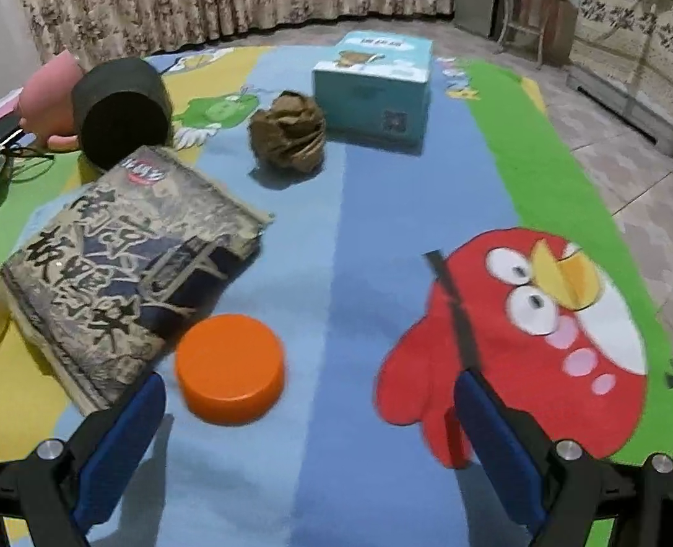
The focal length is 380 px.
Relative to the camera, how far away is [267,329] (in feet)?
0.45

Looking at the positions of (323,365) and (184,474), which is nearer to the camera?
(184,474)

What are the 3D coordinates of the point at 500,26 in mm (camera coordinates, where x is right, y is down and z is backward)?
(1145, -1640, -2002)

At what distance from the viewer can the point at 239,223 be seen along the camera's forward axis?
17.3 centimetres

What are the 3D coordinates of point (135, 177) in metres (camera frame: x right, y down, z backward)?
(-0.100, -0.048, -0.168)

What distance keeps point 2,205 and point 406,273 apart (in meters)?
0.29

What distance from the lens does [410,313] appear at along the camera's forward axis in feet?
0.50

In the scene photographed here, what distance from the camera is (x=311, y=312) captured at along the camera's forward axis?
0.15 metres

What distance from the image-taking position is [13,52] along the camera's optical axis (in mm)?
977

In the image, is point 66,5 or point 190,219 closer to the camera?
point 190,219

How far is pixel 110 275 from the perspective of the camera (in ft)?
0.45

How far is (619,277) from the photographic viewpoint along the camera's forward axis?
166 millimetres

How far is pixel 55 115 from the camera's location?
0.23m

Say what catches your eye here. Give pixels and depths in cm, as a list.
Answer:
- cartoon-print mat [369,259]: 17.1 cm
- orange cap [231,368]: 12.3 cm
- light-blue box [372,88]: 21.3 cm

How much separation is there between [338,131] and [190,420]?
0.645ft

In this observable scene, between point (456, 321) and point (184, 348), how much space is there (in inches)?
4.16

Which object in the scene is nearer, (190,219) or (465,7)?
(190,219)

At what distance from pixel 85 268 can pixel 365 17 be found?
2.88m
